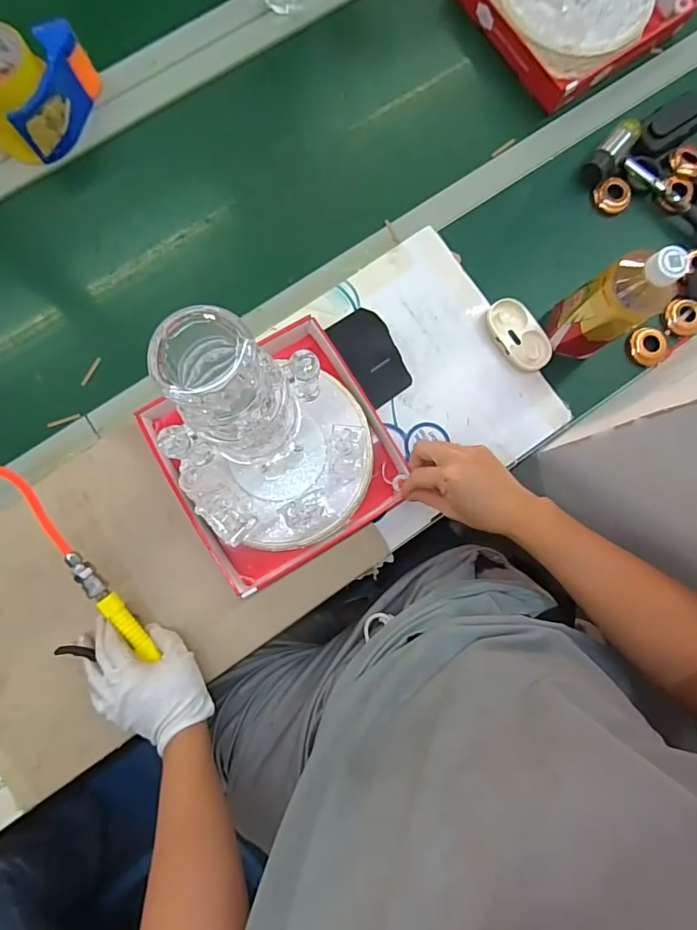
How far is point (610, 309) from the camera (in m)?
0.497
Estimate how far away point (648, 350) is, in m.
0.610
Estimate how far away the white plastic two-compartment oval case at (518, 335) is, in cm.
60.3
